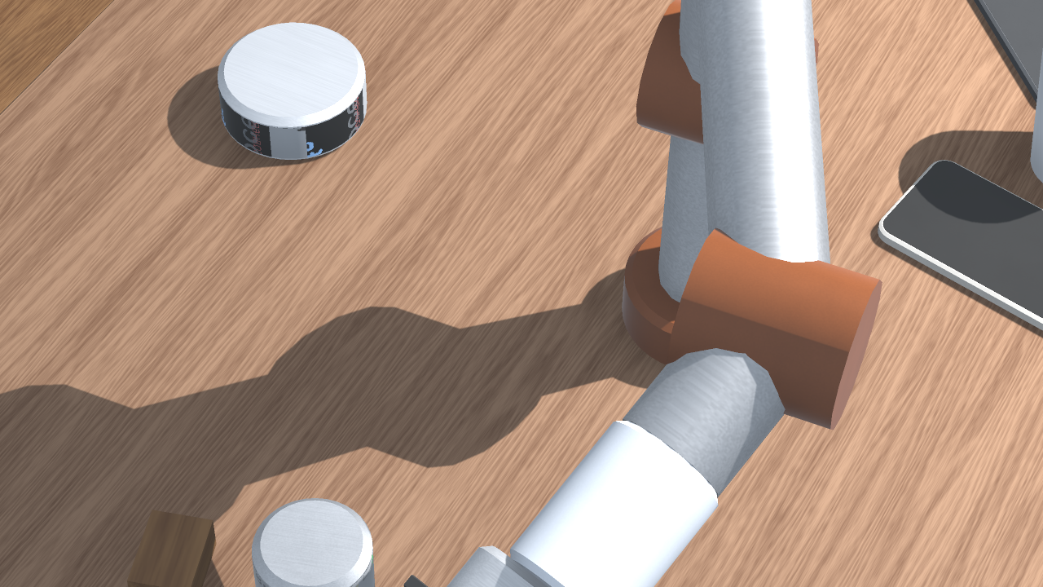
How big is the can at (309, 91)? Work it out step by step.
Actual size ≈ 8.4 cm
Edge pixels: (219, 91), (366, 91)
Size in pixels = 366 - 219 = 147 px
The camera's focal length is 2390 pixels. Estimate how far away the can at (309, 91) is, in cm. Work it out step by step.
Distance from the camera = focal length × actual size / size in pixels = 2390 × 8.4 / 147 = 136.6 cm
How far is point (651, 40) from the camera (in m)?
1.442
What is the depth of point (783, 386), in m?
0.961
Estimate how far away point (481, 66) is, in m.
1.425
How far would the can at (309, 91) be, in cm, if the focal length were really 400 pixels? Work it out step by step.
Distance from the camera = focal length × actual size / size in pixels = 400 × 8.4 / 147 = 22.9 cm
